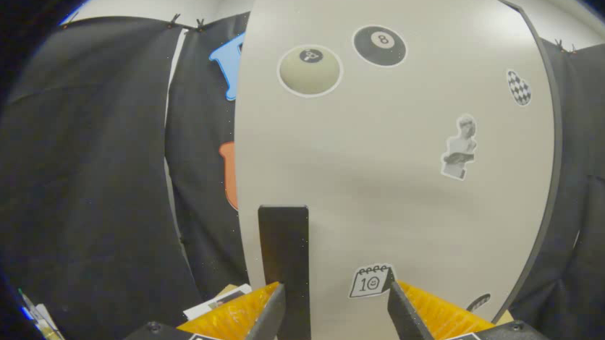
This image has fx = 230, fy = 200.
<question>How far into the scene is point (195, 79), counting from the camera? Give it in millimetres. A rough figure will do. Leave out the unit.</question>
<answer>844</answer>
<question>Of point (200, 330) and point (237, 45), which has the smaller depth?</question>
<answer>point (200, 330)</answer>
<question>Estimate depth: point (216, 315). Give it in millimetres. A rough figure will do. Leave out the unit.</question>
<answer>95</answer>
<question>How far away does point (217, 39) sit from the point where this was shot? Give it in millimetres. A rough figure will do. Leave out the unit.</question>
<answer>831</answer>
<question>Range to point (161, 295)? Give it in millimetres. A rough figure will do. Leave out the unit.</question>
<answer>709</answer>
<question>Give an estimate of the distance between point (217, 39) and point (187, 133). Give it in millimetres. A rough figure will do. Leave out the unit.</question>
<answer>508</answer>
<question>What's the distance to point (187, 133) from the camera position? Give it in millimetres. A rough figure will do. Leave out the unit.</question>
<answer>851</answer>
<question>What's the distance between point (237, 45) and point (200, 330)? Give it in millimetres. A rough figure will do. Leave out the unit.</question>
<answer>1036</answer>
